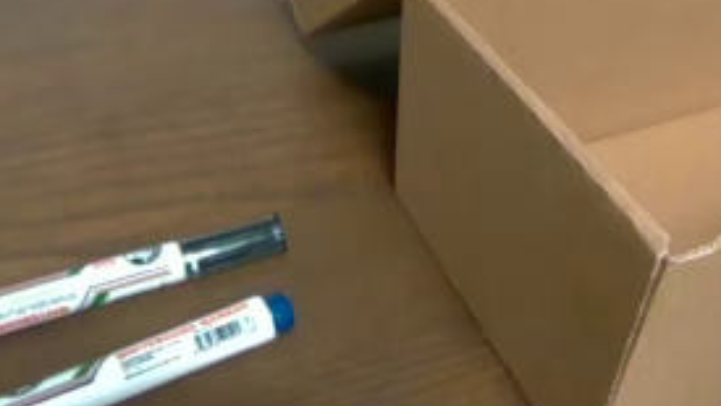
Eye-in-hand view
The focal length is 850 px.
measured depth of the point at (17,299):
29cm
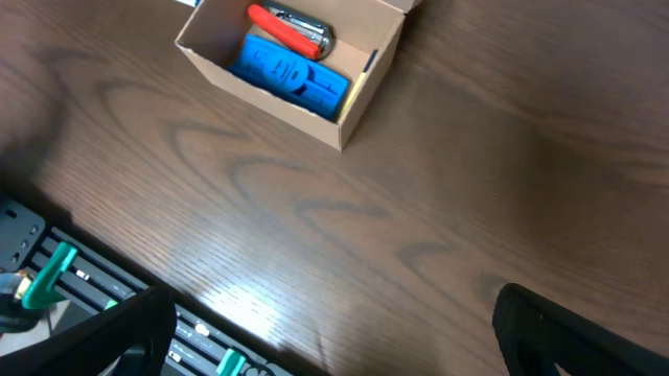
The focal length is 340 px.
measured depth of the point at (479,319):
39cm
